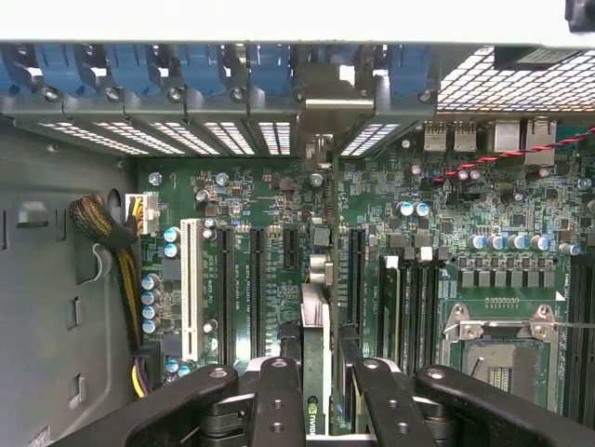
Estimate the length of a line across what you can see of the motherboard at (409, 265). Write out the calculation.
Real size ≈ 28.4 cm
Opposite edges: (140, 244), (587, 279)
Size in pixels = √((587 − 140)² + (279 − 244)²) = 448 px
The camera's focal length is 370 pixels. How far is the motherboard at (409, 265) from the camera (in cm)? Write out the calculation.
Depth = focal length × real size / size in pixels = 370 × 28.4 / 448 = 23.5 cm
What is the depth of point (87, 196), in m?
0.168
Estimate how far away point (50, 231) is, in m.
0.157
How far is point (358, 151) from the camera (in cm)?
19.9
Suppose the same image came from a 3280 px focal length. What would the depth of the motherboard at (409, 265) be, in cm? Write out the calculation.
Depth = focal length × real size / size in pixels = 3280 × 28.4 / 448 = 207.9 cm
